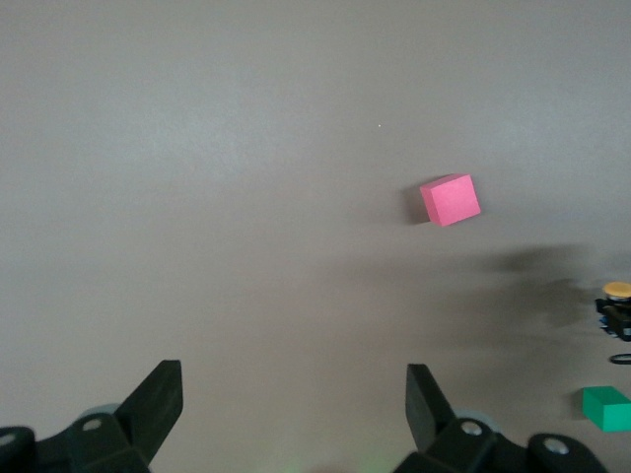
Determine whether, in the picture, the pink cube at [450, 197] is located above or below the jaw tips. Above
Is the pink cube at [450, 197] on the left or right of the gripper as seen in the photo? Right
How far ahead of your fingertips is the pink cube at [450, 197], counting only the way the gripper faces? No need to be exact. 39 cm
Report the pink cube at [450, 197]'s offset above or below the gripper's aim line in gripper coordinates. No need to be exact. Up: 9 cm
